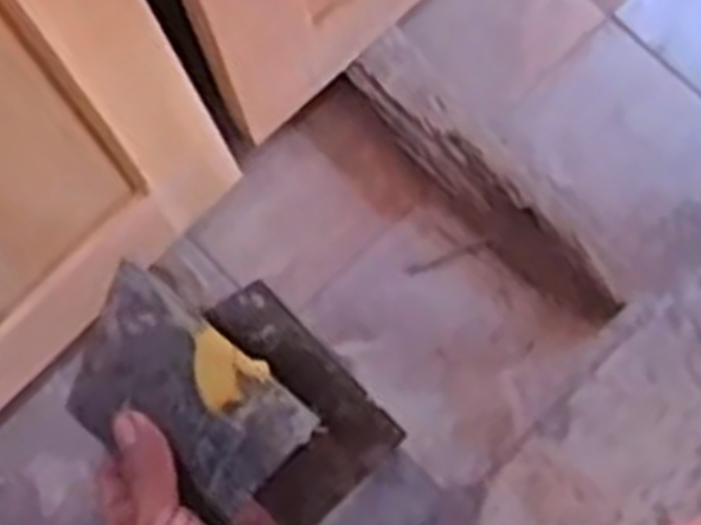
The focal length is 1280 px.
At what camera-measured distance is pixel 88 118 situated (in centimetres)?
134.9

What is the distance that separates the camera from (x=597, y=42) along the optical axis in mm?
1770

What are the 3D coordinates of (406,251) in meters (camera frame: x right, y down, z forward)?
(0.073, -0.014, 1.668)

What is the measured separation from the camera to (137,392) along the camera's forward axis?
0.62 metres

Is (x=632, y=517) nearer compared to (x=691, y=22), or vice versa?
(x=632, y=517)

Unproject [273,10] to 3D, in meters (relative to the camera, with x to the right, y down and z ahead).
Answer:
(-0.087, -0.286, 1.456)

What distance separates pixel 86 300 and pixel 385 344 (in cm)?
38.4

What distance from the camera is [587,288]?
5.352ft

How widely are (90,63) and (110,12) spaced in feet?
0.20

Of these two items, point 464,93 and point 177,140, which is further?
point 464,93

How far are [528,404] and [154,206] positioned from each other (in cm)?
52.3

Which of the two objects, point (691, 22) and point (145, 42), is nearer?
point (145, 42)

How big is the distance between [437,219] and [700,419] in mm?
416

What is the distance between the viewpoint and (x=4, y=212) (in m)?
1.35

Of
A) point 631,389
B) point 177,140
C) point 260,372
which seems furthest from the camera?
point 631,389

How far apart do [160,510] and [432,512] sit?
1.02 metres

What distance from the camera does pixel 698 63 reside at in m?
1.74

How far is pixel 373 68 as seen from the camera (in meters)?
1.66

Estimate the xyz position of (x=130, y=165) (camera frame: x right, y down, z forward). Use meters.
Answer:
(-0.249, -0.110, 1.447)

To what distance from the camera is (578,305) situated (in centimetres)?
163.0

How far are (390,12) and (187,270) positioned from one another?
0.42 meters

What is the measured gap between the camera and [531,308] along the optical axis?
1.62 meters

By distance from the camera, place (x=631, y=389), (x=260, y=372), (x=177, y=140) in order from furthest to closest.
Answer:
(x=631, y=389) → (x=177, y=140) → (x=260, y=372)
